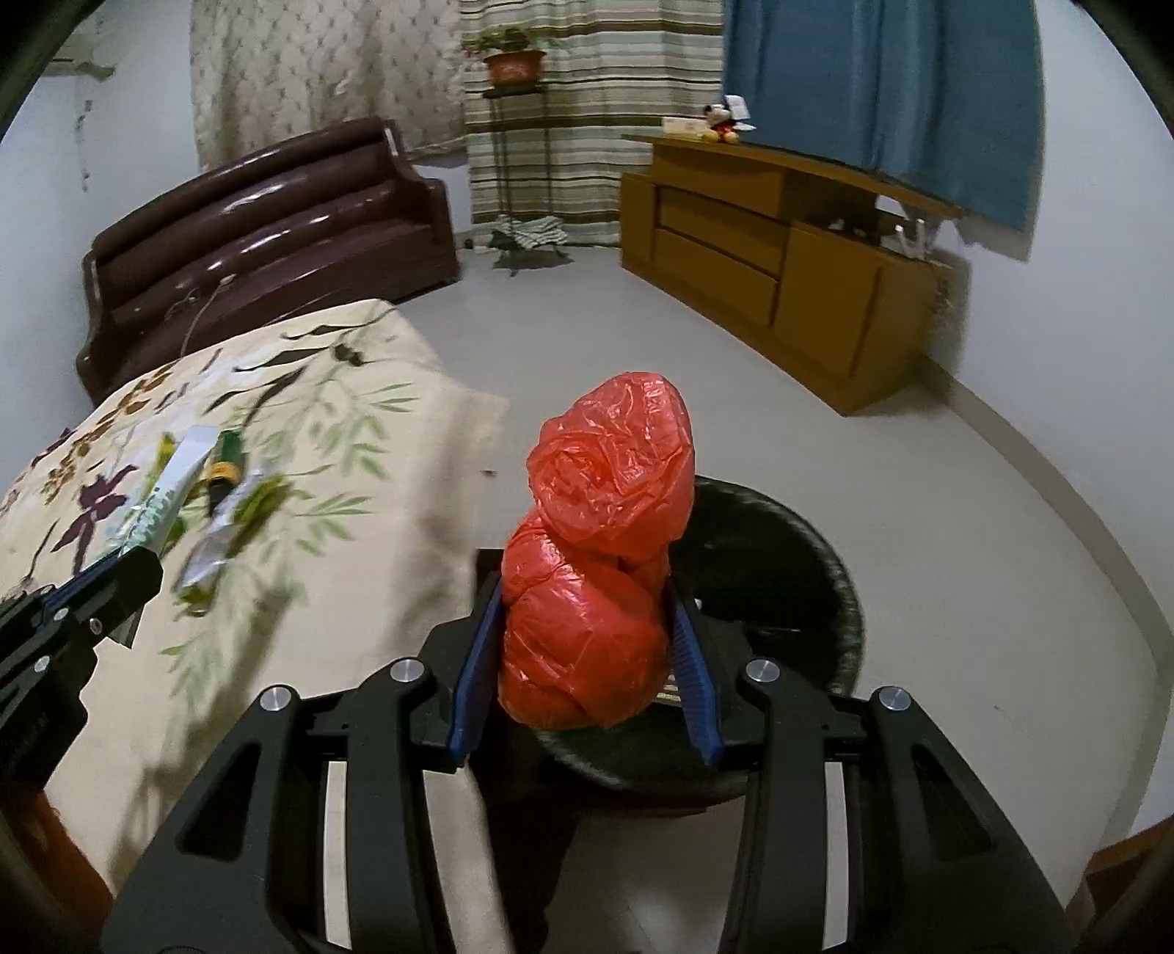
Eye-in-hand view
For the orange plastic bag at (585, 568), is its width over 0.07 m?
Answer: No
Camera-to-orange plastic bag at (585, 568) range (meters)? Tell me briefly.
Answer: I'd say 0.100 m.
